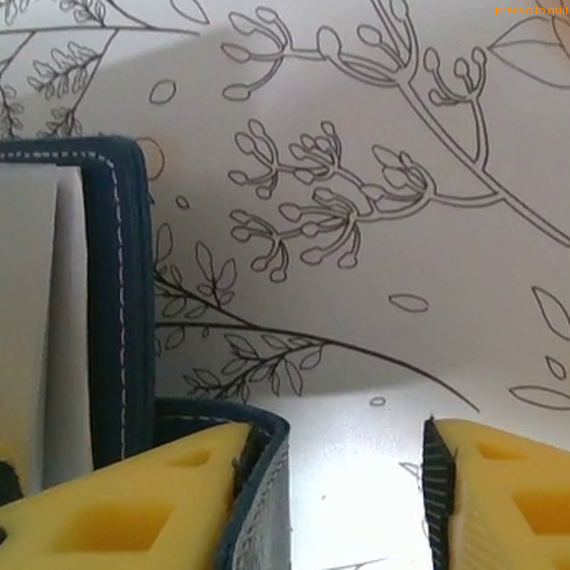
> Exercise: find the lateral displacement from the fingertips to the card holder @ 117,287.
The left/right gap between the gripper fingers and the card holder @ 117,287 measures 3.3 cm to the left.
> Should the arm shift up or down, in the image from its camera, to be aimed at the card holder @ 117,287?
Per the wrist feed, pointing the jaws at the card holder @ 117,287 needs a move up.
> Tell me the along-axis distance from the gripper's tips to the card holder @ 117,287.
Ignoring sideways offset, the card holder @ 117,287 is ahead of the fingertips along the approach axis by 1.2 cm.
